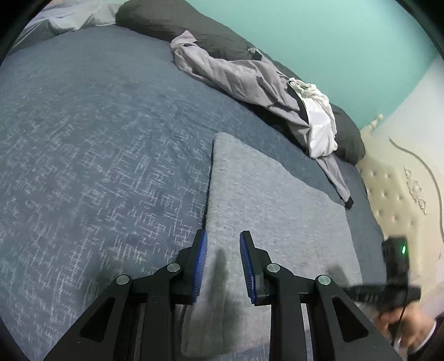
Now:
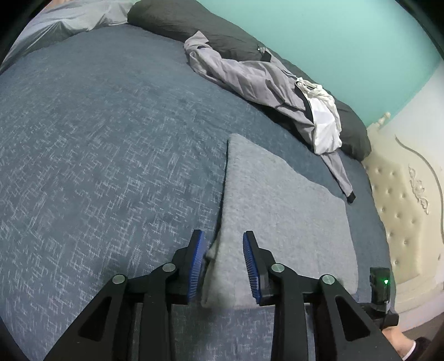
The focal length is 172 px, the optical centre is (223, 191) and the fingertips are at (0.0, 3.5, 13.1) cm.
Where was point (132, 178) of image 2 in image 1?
[89, 187]
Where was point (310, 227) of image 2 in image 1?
[308, 232]
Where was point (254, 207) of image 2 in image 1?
[246, 221]
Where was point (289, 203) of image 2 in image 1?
[286, 210]
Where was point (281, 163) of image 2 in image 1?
[276, 167]
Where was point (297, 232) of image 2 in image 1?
[294, 237]
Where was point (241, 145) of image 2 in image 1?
[228, 145]
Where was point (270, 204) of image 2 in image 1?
[265, 216]
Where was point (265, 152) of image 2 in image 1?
[257, 153]
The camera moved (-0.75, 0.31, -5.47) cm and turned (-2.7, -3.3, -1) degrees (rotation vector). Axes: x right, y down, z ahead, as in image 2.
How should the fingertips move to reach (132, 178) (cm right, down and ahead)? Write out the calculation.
Same point in image 1: (89, 187)
Lens distortion: too large to triangulate
Depth ≈ 18.5 cm
Right of the camera ≈ -10.9 cm
Down from the camera ≈ -1.6 cm
Offset = (right, down, depth) - fingertips = (-10.9, -1.6, 18.5) - (0.0, 3.5, 13.1) = (-10.9, -5.1, 5.4) cm
Would closing now pinch that exact spot? no
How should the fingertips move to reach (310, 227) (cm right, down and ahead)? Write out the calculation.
Same point in image 1: (308, 232)
Lens distortion: too large to triangulate
Depth ≈ 30.0 cm
Right of the camera ≈ 16.9 cm
Down from the camera ≈ 7.1 cm
Offset = (right, down, depth) - fingertips = (16.9, 7.1, 30.0) - (0.0, 3.5, 13.1) = (16.9, 3.6, 16.9) cm
Would closing now pinch that exact spot? no
